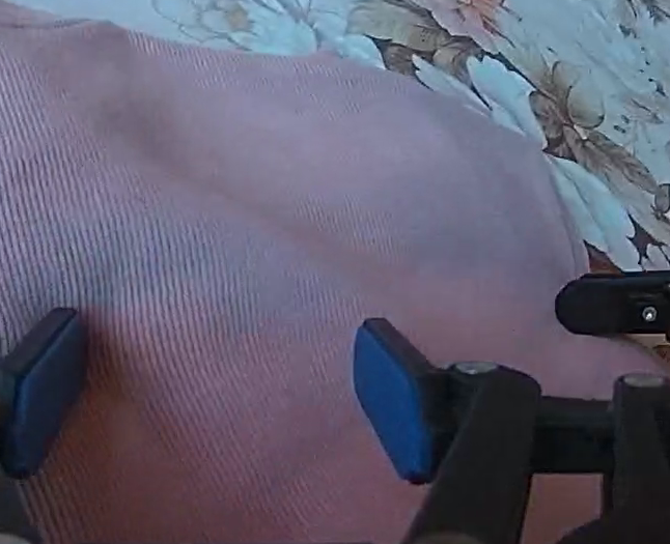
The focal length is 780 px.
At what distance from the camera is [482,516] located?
7.3cm

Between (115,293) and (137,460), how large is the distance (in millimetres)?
32

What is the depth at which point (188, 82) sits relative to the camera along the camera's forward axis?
214 millimetres

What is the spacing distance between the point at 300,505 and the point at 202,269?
0.051 m

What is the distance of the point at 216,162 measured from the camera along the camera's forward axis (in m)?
0.192

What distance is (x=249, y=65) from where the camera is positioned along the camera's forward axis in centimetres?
23.8

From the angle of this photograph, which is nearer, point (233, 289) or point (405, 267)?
point (233, 289)

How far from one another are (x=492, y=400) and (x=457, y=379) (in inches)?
0.56

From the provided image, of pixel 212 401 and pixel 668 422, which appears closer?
pixel 668 422

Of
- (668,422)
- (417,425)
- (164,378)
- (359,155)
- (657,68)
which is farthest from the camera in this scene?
(657,68)

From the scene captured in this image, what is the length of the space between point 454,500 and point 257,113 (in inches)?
6.58

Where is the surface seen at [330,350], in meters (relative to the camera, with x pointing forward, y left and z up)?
(0.164, 0.001, -0.017)

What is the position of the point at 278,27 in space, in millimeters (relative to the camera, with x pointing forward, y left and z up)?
(312, 23, 102)

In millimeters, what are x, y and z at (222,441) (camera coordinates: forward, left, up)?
(145, 21, -33)

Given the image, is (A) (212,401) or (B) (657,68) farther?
(B) (657,68)

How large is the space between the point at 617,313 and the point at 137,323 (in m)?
0.167

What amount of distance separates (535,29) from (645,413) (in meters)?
0.395

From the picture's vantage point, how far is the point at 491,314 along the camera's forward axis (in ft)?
0.735

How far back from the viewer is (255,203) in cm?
18.6

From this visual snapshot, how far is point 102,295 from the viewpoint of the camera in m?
0.141

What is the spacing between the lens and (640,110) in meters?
0.450

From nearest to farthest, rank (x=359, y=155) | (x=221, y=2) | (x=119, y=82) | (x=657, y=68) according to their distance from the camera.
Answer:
(x=119, y=82)
(x=359, y=155)
(x=221, y=2)
(x=657, y=68)

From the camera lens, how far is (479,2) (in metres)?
0.427
